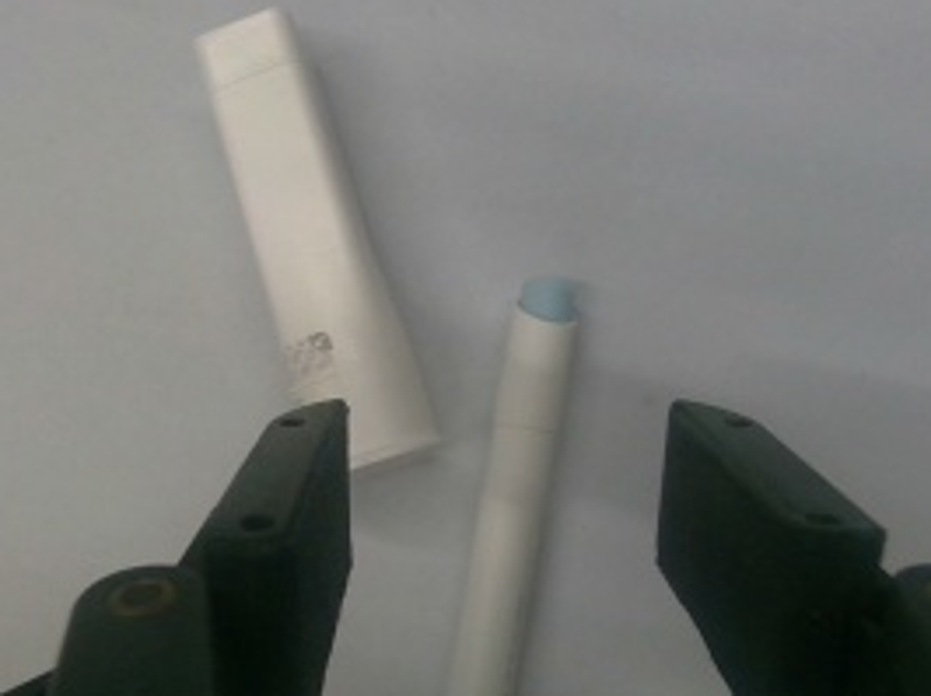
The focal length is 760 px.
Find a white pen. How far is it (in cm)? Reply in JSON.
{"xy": [505, 571], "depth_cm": 14.8}
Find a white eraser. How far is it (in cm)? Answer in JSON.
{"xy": [316, 239], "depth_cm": 13.7}
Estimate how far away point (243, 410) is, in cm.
16.1
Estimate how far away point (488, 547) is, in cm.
14.9
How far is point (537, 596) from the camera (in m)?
0.152
